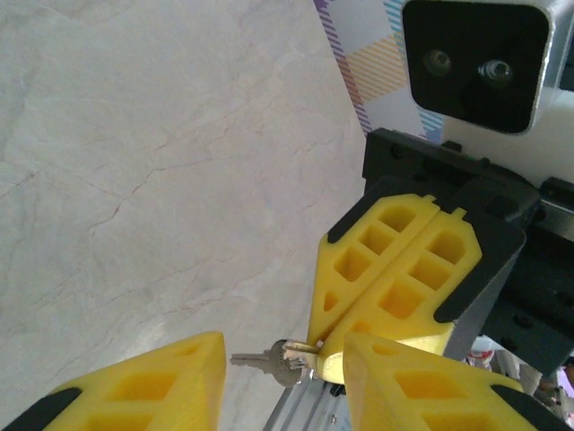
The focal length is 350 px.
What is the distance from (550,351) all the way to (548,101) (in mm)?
89

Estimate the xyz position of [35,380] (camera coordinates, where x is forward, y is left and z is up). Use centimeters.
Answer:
(19.5, 13.8, -9.2)

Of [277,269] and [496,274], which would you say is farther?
[277,269]

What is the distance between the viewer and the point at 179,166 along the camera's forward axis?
0.965 feet

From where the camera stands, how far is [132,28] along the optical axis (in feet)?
0.909

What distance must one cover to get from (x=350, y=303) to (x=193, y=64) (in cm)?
29.0

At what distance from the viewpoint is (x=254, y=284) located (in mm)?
342

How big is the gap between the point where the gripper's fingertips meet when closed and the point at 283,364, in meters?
0.018

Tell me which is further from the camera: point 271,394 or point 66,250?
point 271,394

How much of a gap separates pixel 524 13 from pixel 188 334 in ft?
0.896

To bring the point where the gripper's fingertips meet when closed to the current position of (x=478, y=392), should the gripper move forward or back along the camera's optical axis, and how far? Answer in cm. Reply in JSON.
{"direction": "back", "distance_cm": 3.1}

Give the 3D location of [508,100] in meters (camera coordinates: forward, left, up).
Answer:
(0.103, -0.067, 0.034)

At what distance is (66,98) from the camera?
230 millimetres

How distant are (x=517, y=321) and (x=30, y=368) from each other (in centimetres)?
24.3

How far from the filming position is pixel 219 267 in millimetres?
311

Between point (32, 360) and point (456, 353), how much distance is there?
0.216 m

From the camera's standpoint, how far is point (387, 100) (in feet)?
2.061

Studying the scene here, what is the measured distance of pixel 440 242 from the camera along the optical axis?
0.114 m

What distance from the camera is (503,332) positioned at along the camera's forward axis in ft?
0.457

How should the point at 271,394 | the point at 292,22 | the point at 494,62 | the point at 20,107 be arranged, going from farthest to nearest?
the point at 292,22 > the point at 271,394 > the point at 20,107 > the point at 494,62

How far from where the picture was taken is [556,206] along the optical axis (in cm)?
11.8

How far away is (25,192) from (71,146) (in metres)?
0.041

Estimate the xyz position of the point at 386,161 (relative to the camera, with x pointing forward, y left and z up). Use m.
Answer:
(0.153, -0.045, 0.024)

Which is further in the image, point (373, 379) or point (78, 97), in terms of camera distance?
point (78, 97)

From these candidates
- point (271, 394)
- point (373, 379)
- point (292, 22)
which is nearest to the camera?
point (373, 379)

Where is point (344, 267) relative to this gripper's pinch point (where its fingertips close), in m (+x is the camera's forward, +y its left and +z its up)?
(0.028, -0.021, 0.018)

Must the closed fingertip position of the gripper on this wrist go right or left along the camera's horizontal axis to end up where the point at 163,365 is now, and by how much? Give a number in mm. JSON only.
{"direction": "left", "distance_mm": 25}
